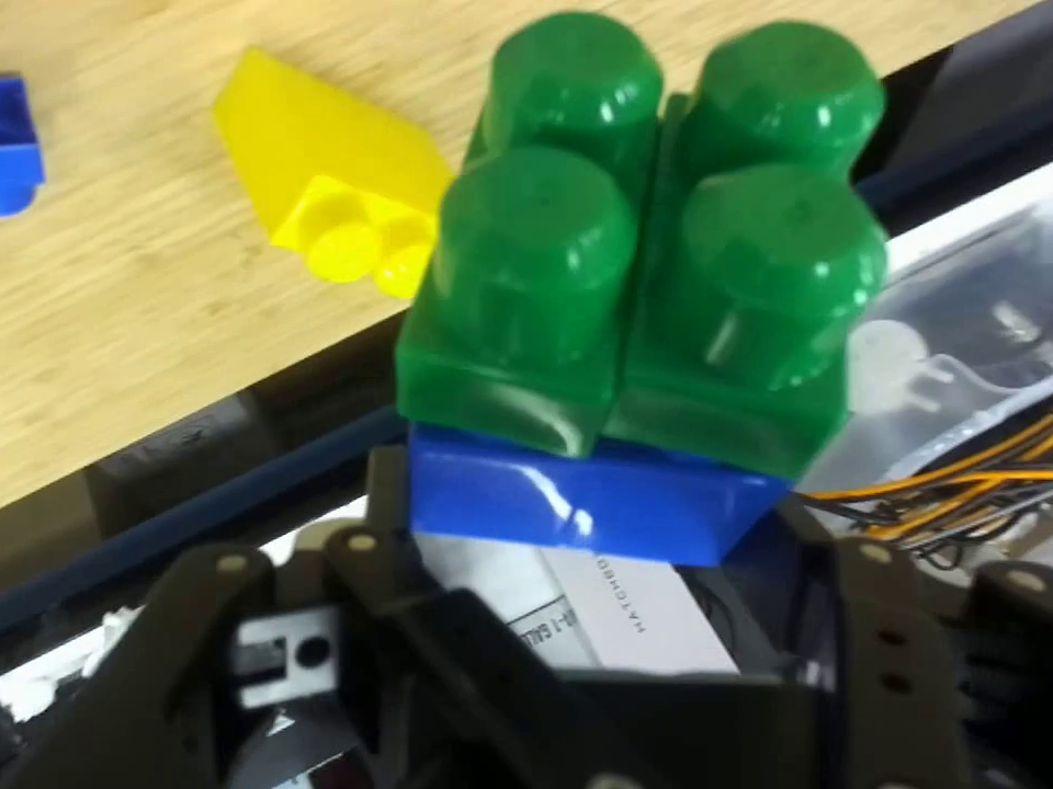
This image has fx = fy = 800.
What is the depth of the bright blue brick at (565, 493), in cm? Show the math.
Physical size ≈ 5.9 cm
Endpoints: (411, 474), (760, 517)
Size in the image = √((760 − 411)² + (517 − 474)²) = 352 px
Depth = focal length × physical size ÷ size in the image = 800 × 5.9 ÷ 352 = 13.4 cm
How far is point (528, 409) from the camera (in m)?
0.116
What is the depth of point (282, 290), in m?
0.408
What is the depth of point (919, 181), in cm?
61.0
